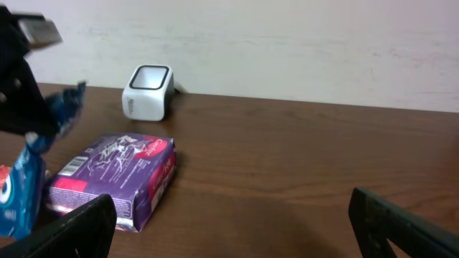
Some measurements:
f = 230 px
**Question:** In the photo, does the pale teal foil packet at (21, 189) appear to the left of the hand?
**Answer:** yep

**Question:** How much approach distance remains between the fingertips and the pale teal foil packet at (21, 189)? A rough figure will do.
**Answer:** 0.11 meters

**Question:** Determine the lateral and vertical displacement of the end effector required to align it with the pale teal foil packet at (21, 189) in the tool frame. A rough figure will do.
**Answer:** 0.21 meters to the left and 0.08 meters down

